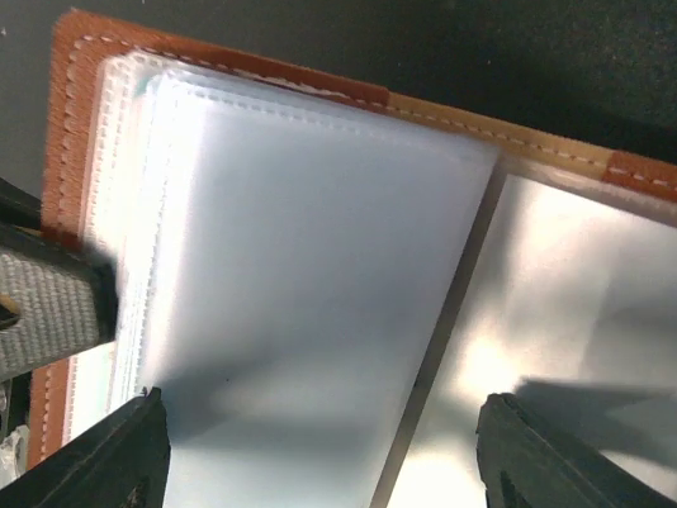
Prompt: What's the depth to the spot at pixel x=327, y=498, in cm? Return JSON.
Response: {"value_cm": 10.7}

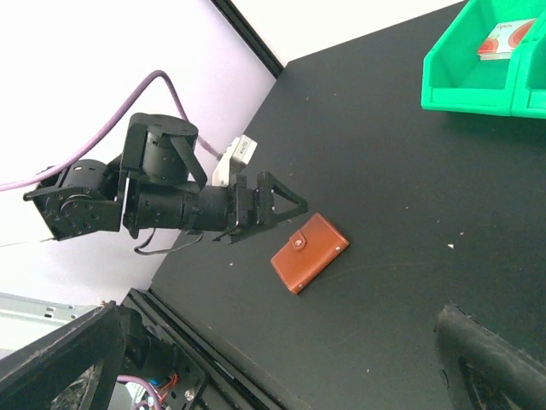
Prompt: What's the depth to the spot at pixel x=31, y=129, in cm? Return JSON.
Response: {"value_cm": 65.5}

